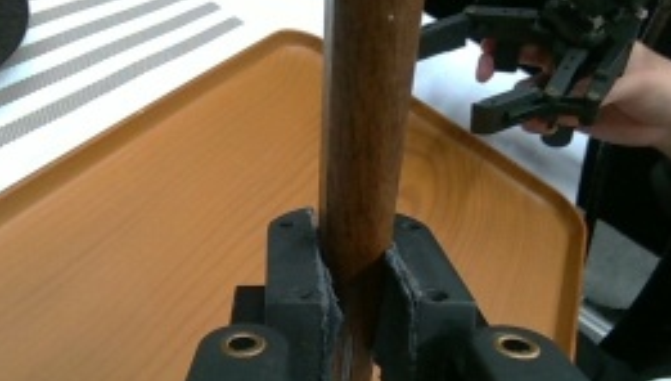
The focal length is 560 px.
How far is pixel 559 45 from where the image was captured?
0.37 meters

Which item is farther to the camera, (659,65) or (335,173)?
(659,65)

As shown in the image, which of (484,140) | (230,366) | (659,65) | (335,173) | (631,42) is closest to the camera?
(230,366)

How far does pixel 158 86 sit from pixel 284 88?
0.09 metres

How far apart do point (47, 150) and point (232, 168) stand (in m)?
0.10

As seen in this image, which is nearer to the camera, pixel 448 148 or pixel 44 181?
pixel 44 181

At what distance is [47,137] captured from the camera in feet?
0.89

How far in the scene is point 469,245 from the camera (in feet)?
1.15

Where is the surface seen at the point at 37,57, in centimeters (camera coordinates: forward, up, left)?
(31.1, 7.6, 17.1)

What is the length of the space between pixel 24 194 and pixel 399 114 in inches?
8.22

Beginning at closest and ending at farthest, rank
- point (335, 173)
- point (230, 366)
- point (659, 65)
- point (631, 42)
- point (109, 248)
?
point (230, 366) → point (335, 173) → point (109, 248) → point (631, 42) → point (659, 65)

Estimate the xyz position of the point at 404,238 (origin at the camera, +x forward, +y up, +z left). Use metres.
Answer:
(0.097, -0.008, -0.012)

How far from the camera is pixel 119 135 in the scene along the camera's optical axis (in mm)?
280

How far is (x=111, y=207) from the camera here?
0.25m

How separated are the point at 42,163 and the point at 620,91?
14.12 inches

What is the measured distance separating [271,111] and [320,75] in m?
0.07

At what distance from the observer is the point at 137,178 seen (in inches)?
10.73

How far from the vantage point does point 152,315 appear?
0.22m

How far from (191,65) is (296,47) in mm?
96

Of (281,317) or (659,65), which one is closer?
(281,317)

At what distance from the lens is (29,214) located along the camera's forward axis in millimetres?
232

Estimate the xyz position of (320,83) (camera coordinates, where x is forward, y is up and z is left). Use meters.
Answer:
(0.412, 0.077, 0.012)

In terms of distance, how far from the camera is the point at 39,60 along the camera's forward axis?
309mm
